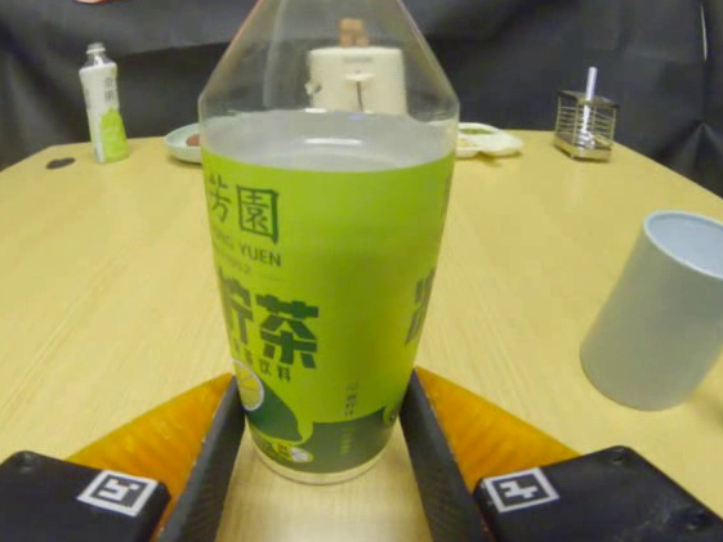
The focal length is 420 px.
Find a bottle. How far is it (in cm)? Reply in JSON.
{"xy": [329, 103], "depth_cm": 7.6}
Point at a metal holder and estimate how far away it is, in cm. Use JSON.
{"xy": [587, 116], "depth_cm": 51.2}
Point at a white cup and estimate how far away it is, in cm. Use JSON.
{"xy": [666, 328], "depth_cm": 12.6}
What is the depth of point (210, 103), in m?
0.08
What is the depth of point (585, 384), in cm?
16.8
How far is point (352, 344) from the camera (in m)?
0.09
